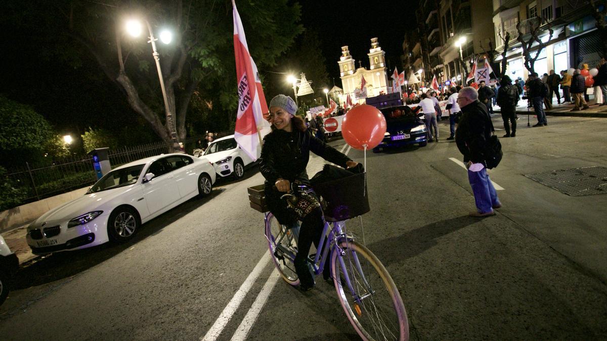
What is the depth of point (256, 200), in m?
3.56
